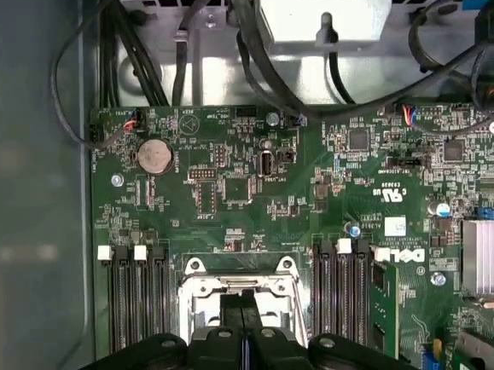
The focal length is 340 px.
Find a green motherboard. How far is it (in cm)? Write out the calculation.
Location: (241, 188)
Endpoints: (94, 237), (462, 237)
Size in pixels = 462 - 94 = 368 px
Actual size ≈ 22.5 cm
Depth = focal length × actual size / size in pixels = 340 × 22.5 / 368 = 20.8 cm
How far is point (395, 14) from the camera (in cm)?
21.6
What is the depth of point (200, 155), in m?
0.205
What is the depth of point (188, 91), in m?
0.220
